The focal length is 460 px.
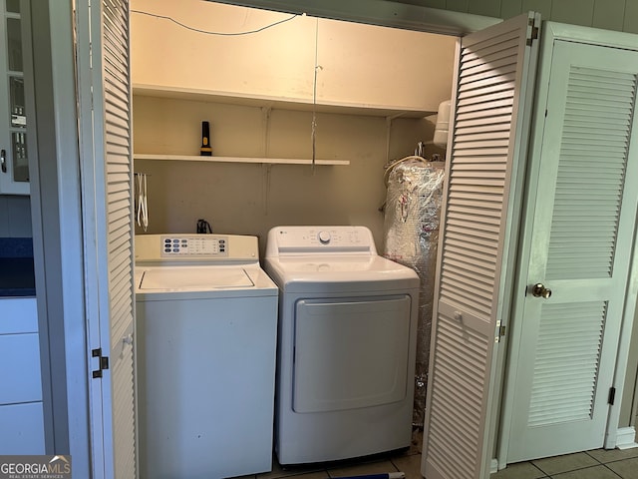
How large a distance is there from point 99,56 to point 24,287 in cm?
77

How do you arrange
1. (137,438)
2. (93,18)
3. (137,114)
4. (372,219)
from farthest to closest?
1. (372,219)
2. (137,114)
3. (137,438)
4. (93,18)

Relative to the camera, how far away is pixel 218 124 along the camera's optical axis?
2.66m

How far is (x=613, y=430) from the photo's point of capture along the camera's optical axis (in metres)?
2.41

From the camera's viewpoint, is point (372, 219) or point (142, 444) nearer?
point (142, 444)

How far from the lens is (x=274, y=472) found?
2.22 meters

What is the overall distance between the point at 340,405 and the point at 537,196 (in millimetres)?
1312

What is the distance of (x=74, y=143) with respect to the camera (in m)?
1.19

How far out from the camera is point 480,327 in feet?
5.80

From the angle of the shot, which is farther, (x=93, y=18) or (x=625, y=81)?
(x=625, y=81)

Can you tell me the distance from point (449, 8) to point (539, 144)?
67 centimetres

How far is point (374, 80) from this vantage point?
9.55 feet

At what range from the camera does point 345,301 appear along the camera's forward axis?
2145 millimetres

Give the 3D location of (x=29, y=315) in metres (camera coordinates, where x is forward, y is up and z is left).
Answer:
(1.43, -0.24, 0.90)

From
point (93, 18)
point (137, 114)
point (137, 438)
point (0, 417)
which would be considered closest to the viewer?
point (93, 18)

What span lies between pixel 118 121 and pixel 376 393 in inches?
65.8

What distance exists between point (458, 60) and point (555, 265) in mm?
1017

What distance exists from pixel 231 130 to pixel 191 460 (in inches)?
68.8

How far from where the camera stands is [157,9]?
244 centimetres

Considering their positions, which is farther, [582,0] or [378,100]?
[378,100]

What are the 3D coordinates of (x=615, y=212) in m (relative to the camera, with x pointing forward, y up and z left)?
(2.14, 0.13, -1.38)

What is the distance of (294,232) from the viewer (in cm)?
262

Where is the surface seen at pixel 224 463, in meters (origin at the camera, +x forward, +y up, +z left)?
(2.12, -1.03, 0.43)
